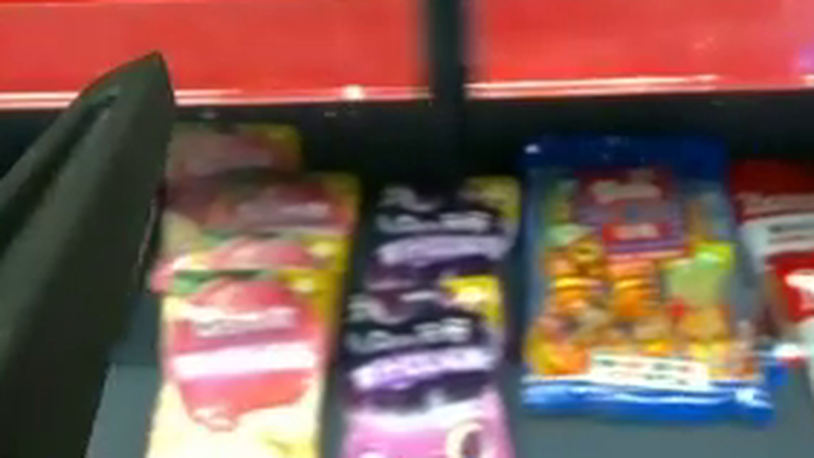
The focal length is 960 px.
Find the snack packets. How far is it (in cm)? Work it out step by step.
Location: (415, 323)
Edge pixels: (339, 338), (507, 342)
Size in pixels = sqrt((507 - 339)^2 + (342 - 338)^2) = 168 px
Actual size: about 11.7 cm
Distance from the camera = focal length * actual size / size in pixels = 960 * 11.7 / 168 = 66.9 cm
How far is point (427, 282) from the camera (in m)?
0.684
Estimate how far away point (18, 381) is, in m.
0.083
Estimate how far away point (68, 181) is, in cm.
10.2
